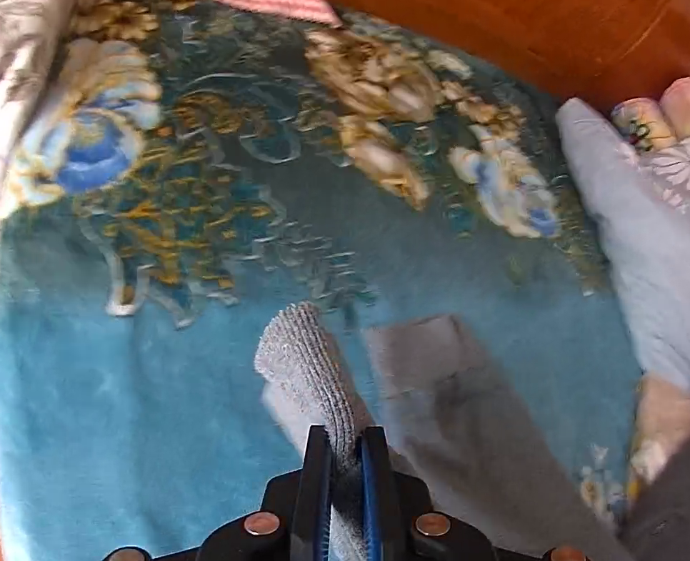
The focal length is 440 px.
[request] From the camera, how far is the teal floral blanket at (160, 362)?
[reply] approx. 0.255 m
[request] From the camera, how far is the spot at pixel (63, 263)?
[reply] approx. 0.254 m
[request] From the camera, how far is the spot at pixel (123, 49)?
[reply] approx. 0.362 m
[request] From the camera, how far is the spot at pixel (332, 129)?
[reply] approx. 0.442 m
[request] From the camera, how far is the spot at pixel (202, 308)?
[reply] approx. 0.285 m
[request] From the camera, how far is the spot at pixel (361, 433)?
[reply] approx. 0.114 m
